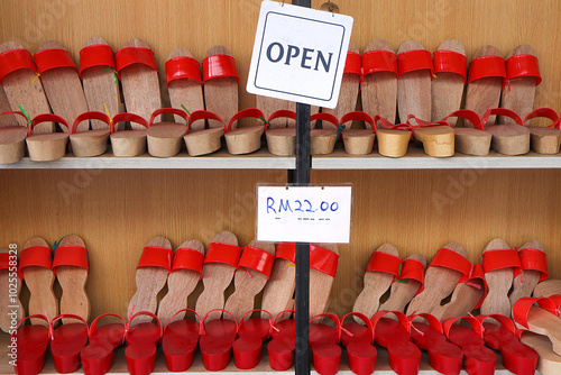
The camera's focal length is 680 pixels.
<question>Is the wooden clog at 100,79 small enough across to fit a 0.2 m opening?</question>
<answer>yes</answer>
<question>Tell me the distance from the viewpoint to the wooden clog at 100,79.</question>
<answer>approx. 1.70 m</answer>
<question>Which of the red clog strap at 135,57 and the handwritten price tag at 304,213 is the camera farther from?</question>
<answer>the red clog strap</answer>
<question>The wooden clog at 100,79 to the red clog strap at 135,57, how far?</question>
<answer>approx. 0.11 m</answer>
